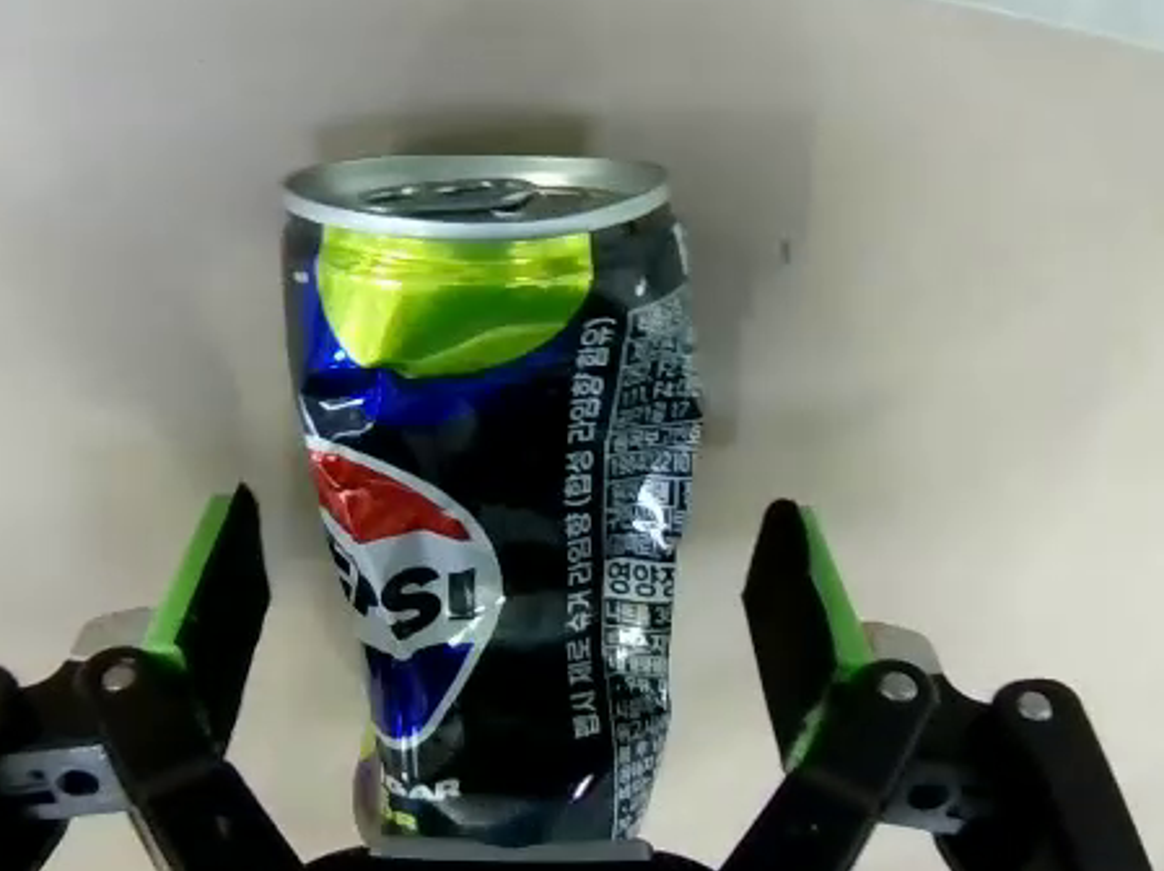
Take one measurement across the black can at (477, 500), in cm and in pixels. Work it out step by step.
Actual size ≈ 4.7 cm
Endpoints: (319, 512), (691, 485)
Apparent size = √((691 - 319)² + (512 - 485)²) = 373 px
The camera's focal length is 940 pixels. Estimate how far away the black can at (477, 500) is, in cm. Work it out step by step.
Distance = focal length · actual size / apparent size = 940 · 4.7 / 373 = 11.8 cm
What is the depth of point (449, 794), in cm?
11.9
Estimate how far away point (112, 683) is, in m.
0.09
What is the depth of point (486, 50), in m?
0.14
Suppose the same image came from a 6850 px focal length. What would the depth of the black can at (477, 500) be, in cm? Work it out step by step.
Distance = focal length · actual size / apparent size = 6850 · 4.7 / 373 = 86.3 cm
